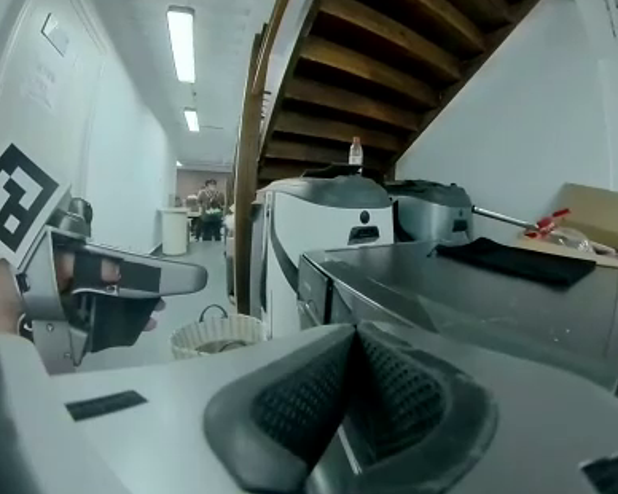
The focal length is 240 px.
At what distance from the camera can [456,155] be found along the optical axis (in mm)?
1471

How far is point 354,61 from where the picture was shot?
1.16m

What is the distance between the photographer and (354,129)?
1.73 meters

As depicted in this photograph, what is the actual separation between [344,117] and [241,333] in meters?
1.55

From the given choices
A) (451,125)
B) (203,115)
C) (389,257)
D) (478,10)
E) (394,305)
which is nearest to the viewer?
(394,305)

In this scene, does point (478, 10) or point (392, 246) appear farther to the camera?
point (478, 10)

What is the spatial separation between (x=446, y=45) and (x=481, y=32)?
0.967ft

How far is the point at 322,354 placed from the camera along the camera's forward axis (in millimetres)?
92

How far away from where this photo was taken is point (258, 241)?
1219mm

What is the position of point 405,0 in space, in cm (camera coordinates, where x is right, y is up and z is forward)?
(44.7, 128.5, 79.1)

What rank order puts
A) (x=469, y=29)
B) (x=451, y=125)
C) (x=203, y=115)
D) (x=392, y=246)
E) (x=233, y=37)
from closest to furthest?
(x=392, y=246) → (x=469, y=29) → (x=451, y=125) → (x=233, y=37) → (x=203, y=115)

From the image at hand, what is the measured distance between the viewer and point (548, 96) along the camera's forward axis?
0.79 m

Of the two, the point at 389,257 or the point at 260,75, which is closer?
the point at 389,257

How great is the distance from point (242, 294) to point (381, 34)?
1984 mm

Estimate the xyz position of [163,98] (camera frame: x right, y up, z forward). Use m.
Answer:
(-2.371, 2.157, 3.132)

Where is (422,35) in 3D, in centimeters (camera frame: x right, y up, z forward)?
(66.7, 131.9, 103.5)

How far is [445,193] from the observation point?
47.56 inches

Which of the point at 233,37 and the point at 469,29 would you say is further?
the point at 233,37

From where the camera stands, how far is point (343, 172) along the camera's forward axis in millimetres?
940

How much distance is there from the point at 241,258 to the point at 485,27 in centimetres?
243.5

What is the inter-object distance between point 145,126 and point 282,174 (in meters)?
2.43

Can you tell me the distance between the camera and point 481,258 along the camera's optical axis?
1.522 feet

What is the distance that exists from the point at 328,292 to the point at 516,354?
0.995ft
